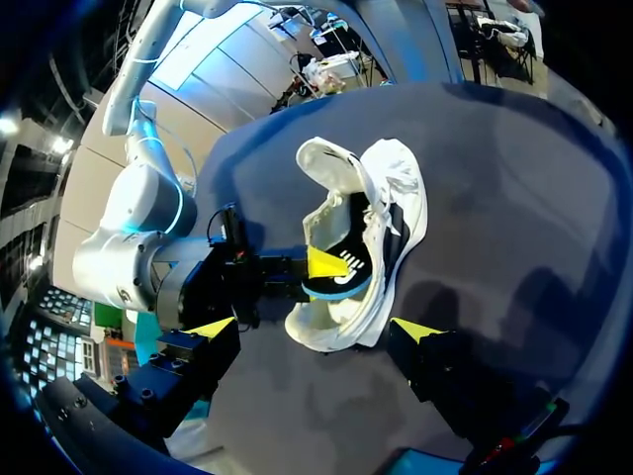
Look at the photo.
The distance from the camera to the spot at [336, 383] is 10 in.
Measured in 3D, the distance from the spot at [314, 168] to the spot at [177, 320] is 6 in.
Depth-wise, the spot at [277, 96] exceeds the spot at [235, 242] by 80 in.
